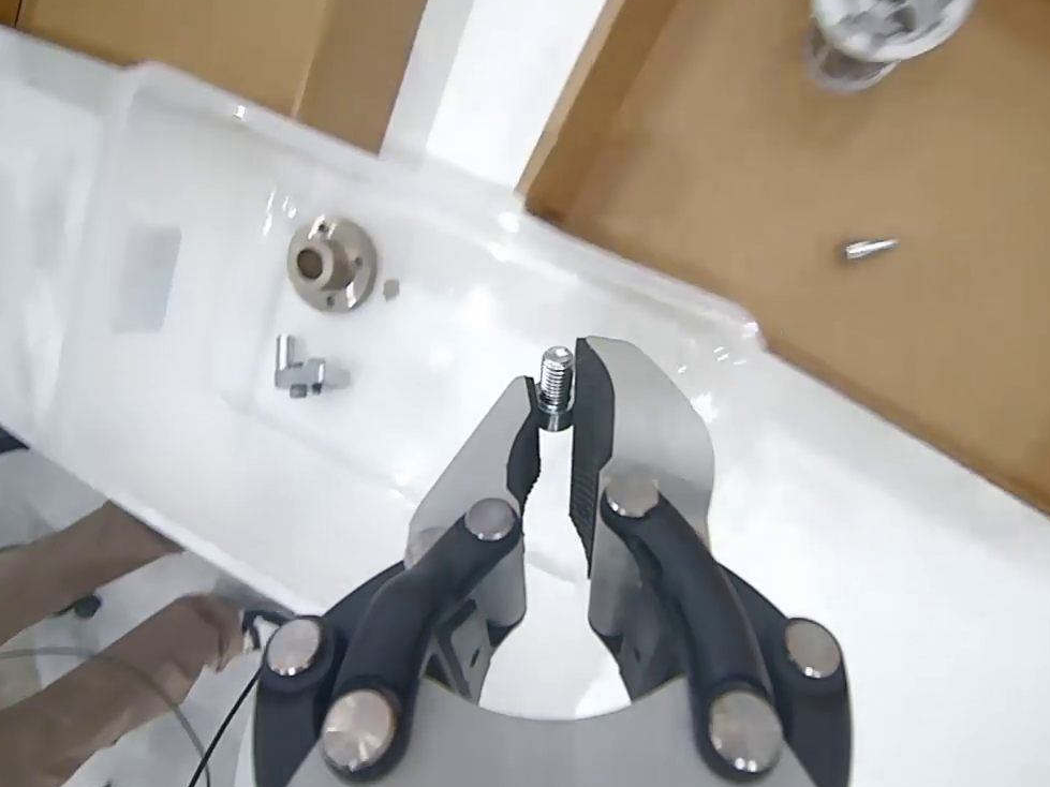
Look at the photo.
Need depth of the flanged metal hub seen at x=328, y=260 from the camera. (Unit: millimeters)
292 mm.
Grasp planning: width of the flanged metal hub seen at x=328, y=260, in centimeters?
5 cm.
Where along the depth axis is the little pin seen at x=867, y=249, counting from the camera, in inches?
10 in.
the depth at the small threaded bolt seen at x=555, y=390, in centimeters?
13 cm.
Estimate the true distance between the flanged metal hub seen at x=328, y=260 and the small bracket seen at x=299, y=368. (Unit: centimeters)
7 cm.
